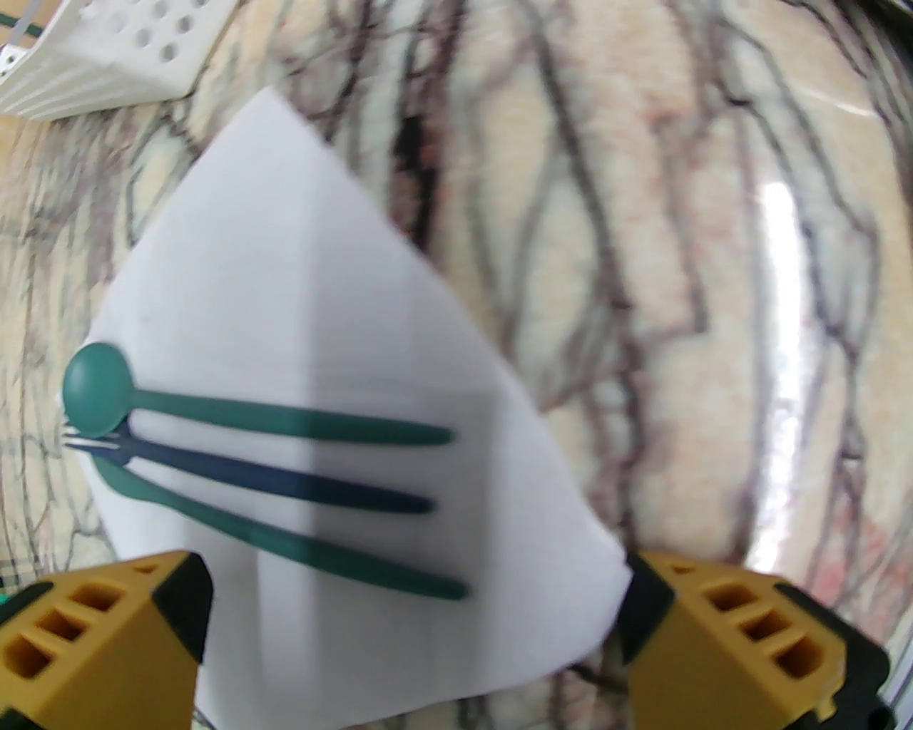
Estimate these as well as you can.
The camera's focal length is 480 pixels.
Where would you grab the napkin at column 287, row 284, its left or right side, to pull it out toward the nearest side edge of the image?
=> left
As a diptych made by cutting this image in two, which panel shows the part of the napkin at column 287, row 284, right or left?
=> left
